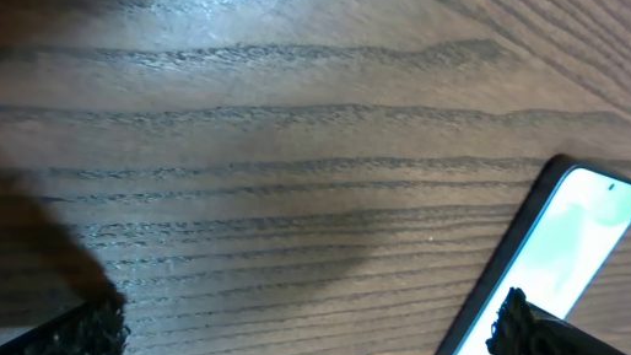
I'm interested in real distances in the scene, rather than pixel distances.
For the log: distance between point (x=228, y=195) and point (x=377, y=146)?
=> 0.042 m
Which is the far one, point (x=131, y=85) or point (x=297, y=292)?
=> point (x=297, y=292)
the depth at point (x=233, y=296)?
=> 0.111 m
